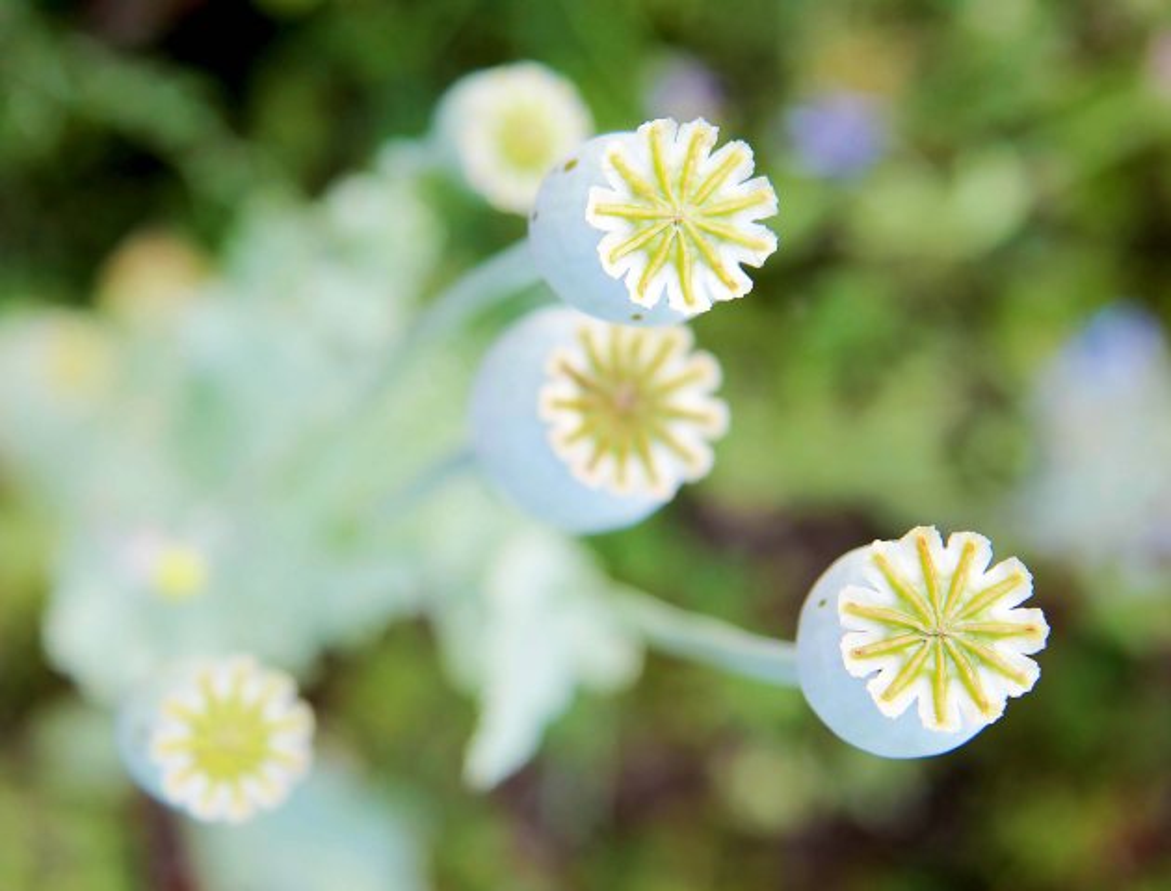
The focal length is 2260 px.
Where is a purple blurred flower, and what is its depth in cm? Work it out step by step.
Location: (837, 134)
Opposite edges: (789, 134), (885, 134)
Span in pixels = 885 - 789 = 96 px
Actual span ≈ 1.8 cm
Distance = focal length · actual span / span in pixels = 2260 · 1.8 / 96 = 42.4 cm
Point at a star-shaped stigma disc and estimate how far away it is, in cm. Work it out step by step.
Location: (941, 629)
Opposite edges: (867, 579), (1030, 687)
Span in pixels = √((1030 - 867)² + (687 - 579)²) = 196 px
Actual span ≈ 2.0 cm
Distance = focal length · actual span / span in pixels = 2260 · 2.0 / 196 = 23.1 cm
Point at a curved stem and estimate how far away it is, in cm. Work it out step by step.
Location: (413, 341)
Opposite edges: (277, 478), (526, 244)
Span in pixels = √((526 - 277)² + (478 - 244)²) = 342 px
Actual span ≈ 4.1 cm
Distance = focal length · actual span / span in pixels = 2260 · 4.1 / 342 = 27.1 cm
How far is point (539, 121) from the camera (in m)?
0.317
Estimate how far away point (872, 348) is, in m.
0.442
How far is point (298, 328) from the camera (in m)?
0.367
